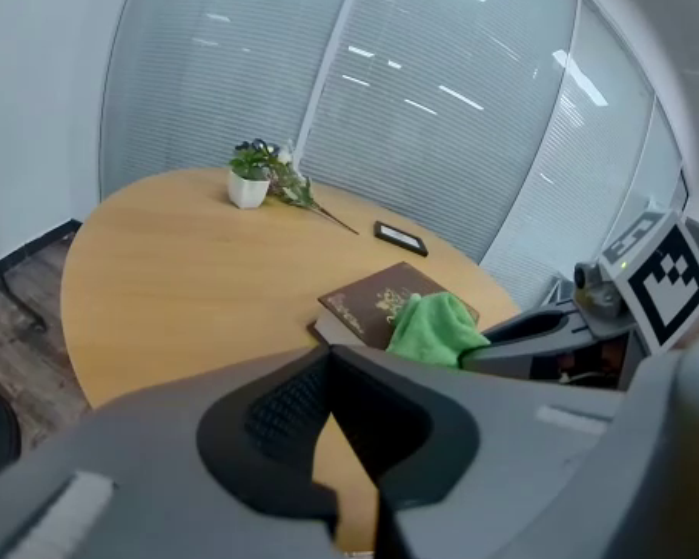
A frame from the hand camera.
* **3D distance between the point at 363,228 and the point at 426,138 (cm):** 57.6
* **3D distance between the point at 202,48 and the point at 266,327 (cm):** 110.7
* **3D distance between the point at 177,220 and the point at 152,291 (cm):** 17.4
* **the point at 177,220 camera depth (cm):** 31.7
